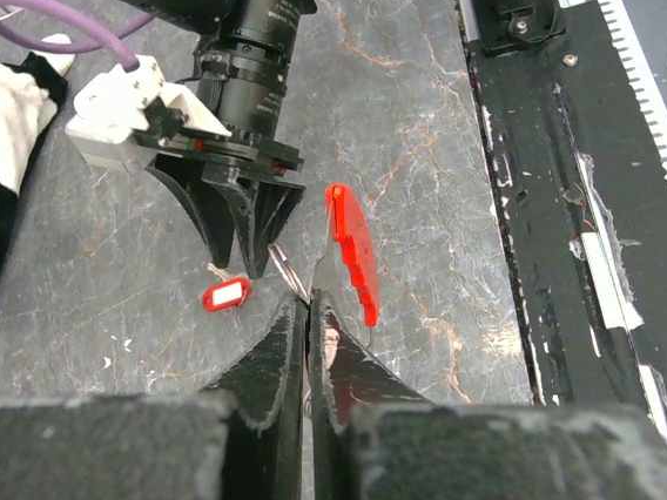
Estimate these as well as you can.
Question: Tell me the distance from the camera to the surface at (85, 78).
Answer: 644 millimeters

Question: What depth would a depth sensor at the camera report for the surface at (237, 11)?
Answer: 305 millimeters

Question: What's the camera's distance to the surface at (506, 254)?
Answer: 382 millimeters

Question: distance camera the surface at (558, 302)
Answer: 353 millimeters

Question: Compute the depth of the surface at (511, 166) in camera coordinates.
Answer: 405 millimeters

